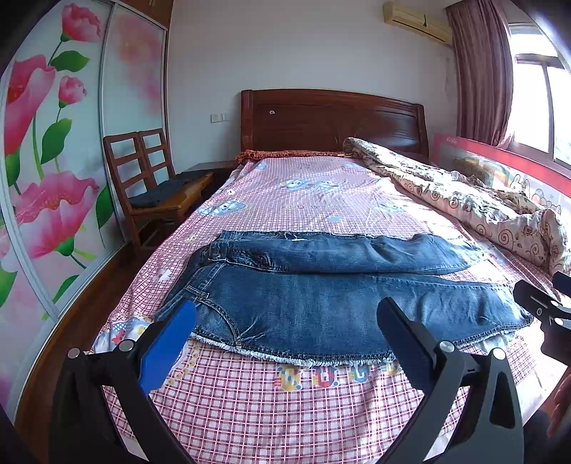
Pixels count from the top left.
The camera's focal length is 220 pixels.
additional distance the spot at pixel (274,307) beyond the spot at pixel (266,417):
0.15 m.
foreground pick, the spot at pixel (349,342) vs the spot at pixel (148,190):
The spot at pixel (349,342).
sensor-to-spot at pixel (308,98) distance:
1.64 m.
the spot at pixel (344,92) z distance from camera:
1.62 m.
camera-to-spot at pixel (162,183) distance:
1.20 m.
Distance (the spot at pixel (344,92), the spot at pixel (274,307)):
2.00 m.
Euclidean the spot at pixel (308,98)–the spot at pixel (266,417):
2.07 m.
